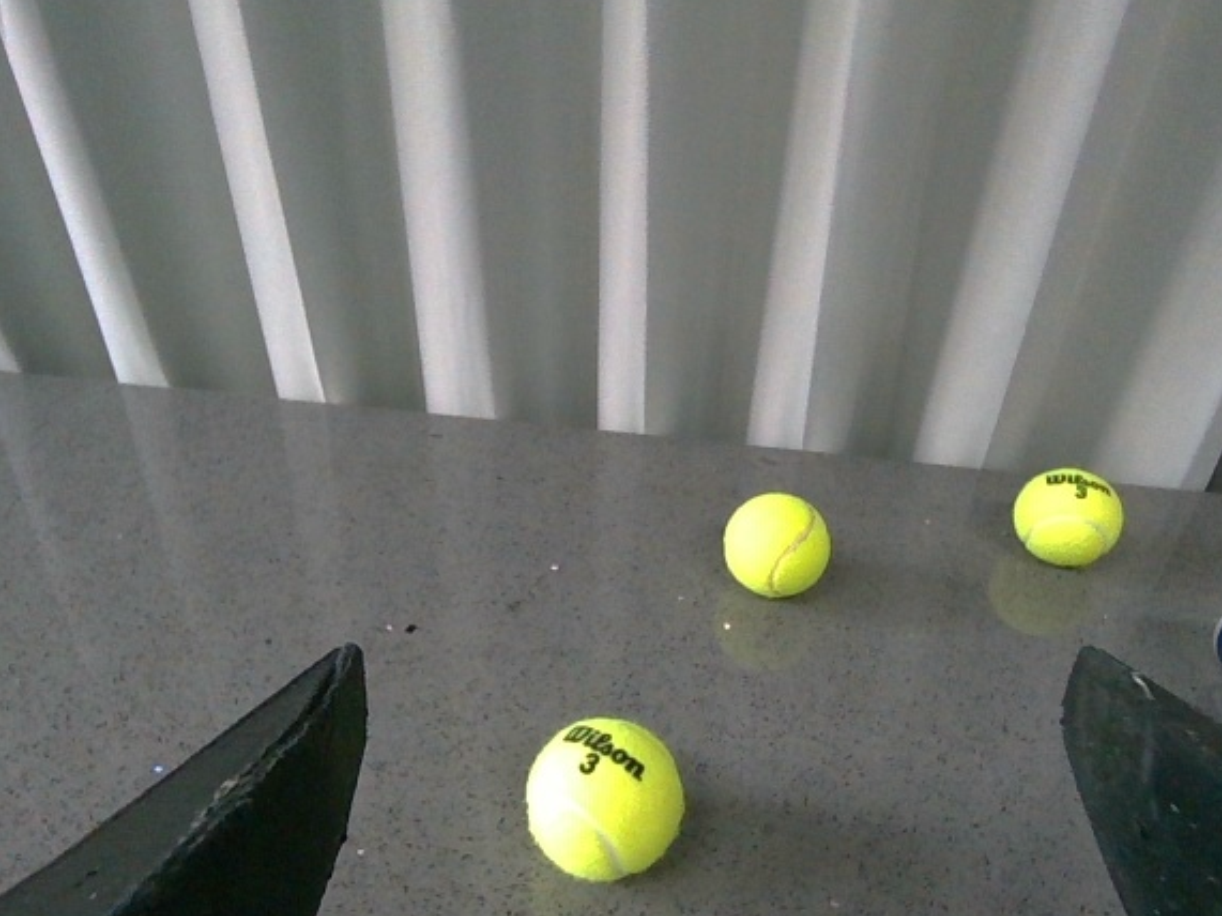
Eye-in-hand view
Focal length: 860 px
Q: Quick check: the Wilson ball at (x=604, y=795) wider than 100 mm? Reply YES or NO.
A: NO
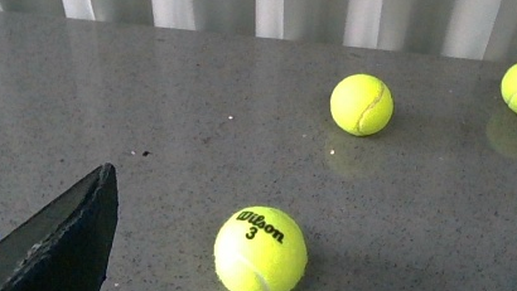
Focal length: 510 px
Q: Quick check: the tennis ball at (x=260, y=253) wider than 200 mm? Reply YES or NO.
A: NO
